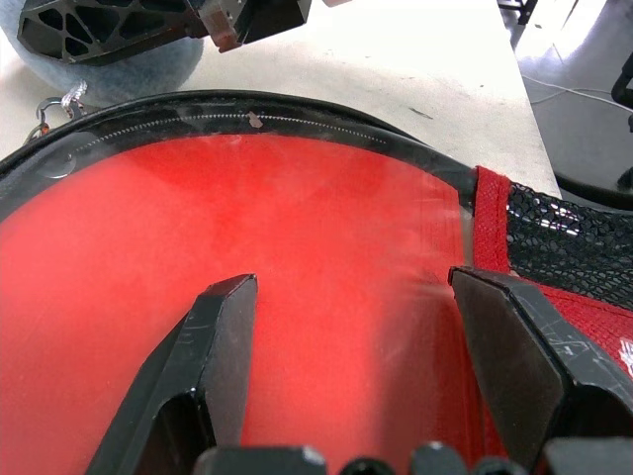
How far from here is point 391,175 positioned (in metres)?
0.139

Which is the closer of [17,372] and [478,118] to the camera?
[17,372]

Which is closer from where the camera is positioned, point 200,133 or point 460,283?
point 460,283

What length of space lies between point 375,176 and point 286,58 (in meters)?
0.115

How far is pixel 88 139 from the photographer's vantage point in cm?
12.6

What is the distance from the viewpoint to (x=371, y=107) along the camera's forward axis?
0.198 m

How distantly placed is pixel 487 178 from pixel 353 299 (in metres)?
0.071

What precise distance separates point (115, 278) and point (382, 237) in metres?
0.079

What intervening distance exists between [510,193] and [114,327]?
13.4cm

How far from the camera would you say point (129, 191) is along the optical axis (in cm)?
12.4

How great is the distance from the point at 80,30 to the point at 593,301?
179mm

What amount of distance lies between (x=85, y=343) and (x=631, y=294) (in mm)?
158

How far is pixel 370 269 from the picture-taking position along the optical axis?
11.8 cm

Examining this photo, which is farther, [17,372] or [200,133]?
[200,133]

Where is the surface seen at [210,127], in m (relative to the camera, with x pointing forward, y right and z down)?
(0.143, -0.039, -0.041)

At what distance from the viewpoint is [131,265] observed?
11.1 centimetres

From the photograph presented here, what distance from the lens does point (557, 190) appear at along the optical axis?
0.552 ft

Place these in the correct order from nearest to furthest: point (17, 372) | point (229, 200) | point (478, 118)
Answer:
point (17, 372) → point (229, 200) → point (478, 118)

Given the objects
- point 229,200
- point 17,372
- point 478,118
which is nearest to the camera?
point 17,372

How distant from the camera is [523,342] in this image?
0.227 ft

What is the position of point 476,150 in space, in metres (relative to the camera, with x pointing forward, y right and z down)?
(0.185, 0.076, -0.043)

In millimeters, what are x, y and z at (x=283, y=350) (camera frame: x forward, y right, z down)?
(100, -8, 28)

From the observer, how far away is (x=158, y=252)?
114mm
